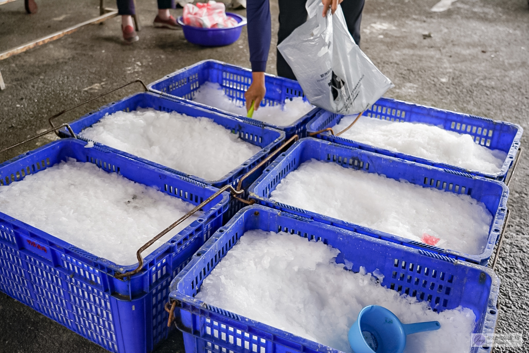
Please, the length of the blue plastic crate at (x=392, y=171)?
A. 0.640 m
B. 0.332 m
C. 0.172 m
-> A
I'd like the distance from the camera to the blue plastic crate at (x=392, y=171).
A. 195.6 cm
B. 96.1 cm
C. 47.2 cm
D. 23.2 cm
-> A
